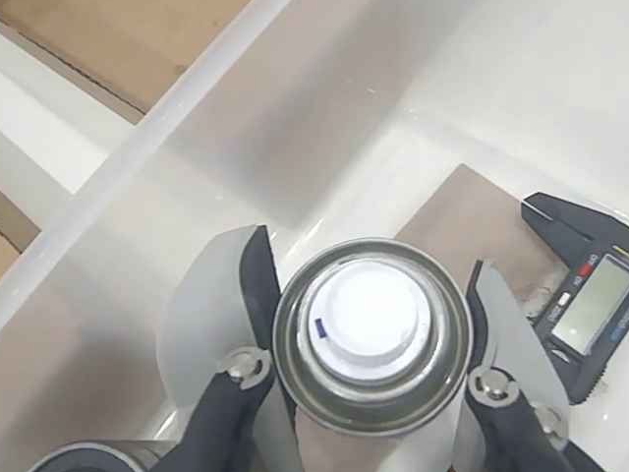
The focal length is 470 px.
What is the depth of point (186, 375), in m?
0.109
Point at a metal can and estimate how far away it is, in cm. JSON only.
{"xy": [373, 328], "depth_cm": 10.6}
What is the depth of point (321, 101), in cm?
17.5
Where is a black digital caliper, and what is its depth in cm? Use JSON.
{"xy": [618, 267], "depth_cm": 18.1}
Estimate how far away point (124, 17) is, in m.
0.287
